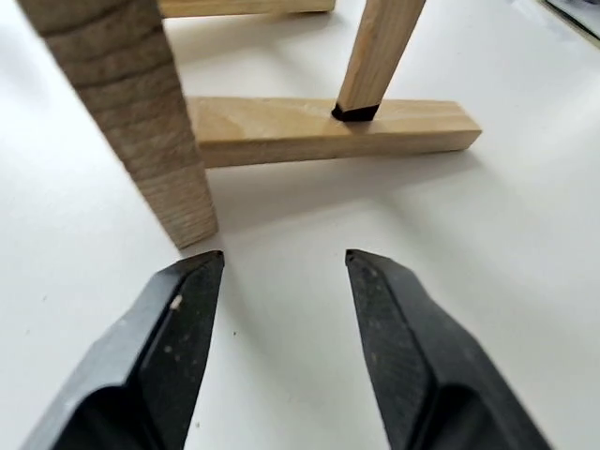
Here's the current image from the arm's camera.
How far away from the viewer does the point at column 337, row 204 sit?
~161 mm.
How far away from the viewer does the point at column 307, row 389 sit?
~112 mm.
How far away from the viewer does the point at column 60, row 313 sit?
~112 mm.
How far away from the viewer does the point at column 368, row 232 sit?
~156 mm.
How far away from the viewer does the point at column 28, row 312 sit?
~110 mm.
